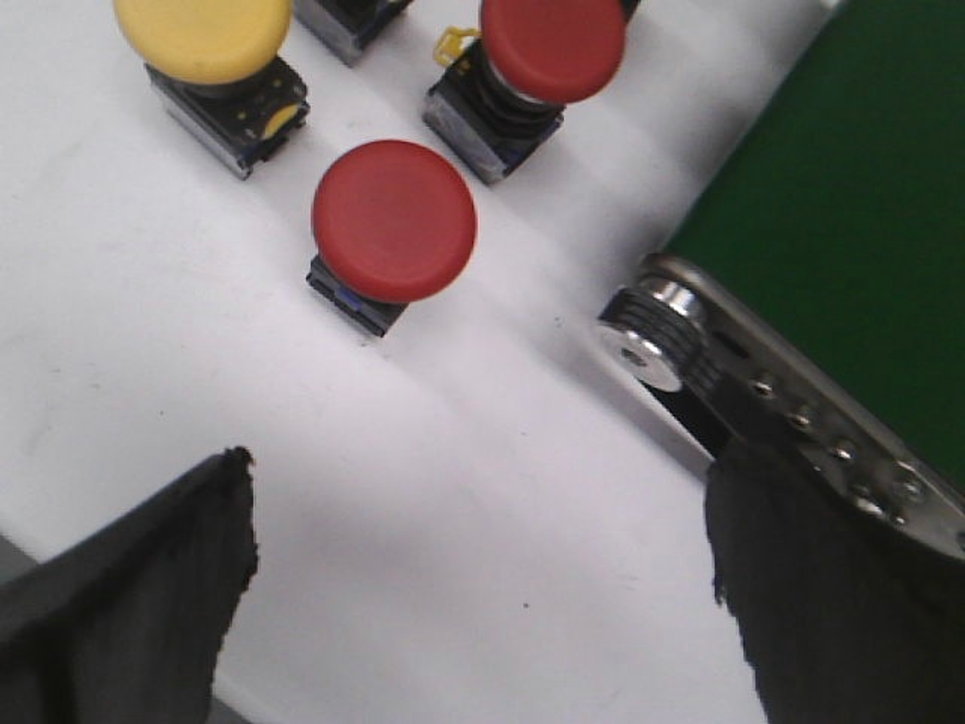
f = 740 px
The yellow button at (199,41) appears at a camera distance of 7 inches.
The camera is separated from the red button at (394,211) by 7 inches.
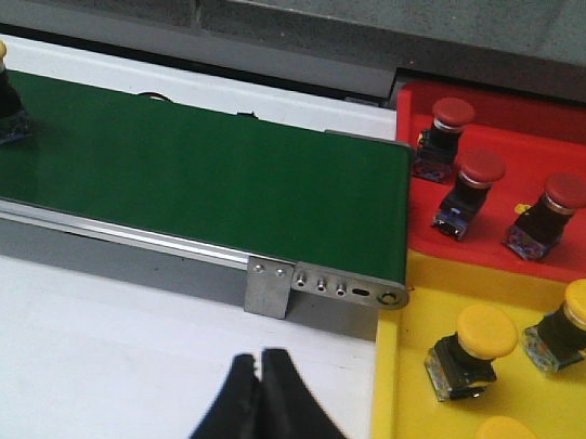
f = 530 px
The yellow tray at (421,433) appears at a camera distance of 14 inches.
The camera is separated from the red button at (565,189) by 17 inches.
